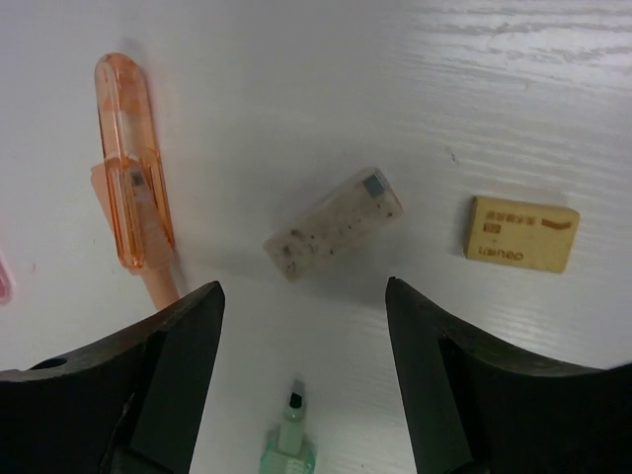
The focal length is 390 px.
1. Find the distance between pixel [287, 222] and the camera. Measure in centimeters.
Looks like 16.3 cm.
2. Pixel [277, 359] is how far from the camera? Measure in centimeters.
Looks like 18.4 cm.
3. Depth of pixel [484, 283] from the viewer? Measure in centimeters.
15.0 cm.
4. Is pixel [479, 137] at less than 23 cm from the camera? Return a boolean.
true
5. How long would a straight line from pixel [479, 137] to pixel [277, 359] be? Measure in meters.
~0.129 m
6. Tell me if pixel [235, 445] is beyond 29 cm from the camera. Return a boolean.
false
